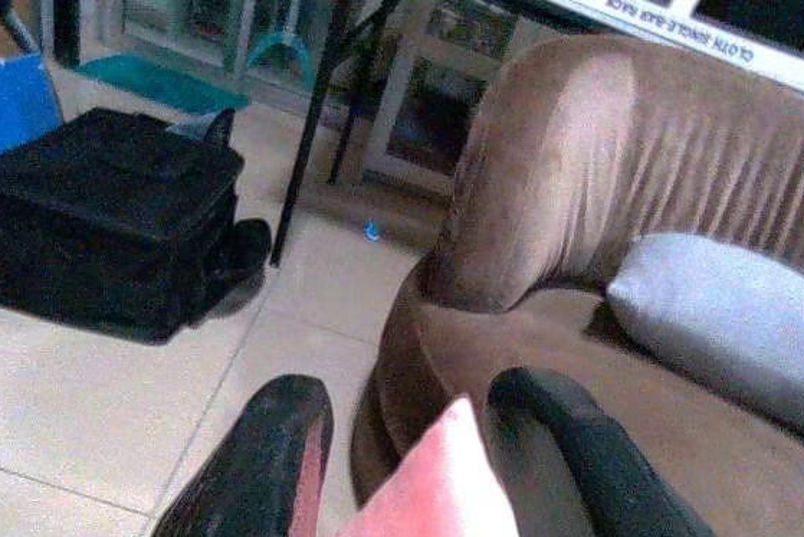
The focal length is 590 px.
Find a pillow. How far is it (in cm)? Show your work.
Pixel: (731, 317)
Opposite edges: (704, 384), (766, 257)
Size in the image = √((766 − 704)² + (384 − 257)²) = 141 px
Actual size ≈ 19.0 cm
Distance from the camera = focal length × actual size / size in the image = 590 × 19.0 / 141 = 79.5 cm
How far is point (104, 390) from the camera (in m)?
0.94
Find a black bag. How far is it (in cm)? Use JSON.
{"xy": [108, 212], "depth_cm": 92.9}
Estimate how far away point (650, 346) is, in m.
0.78
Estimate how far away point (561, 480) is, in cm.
7.3
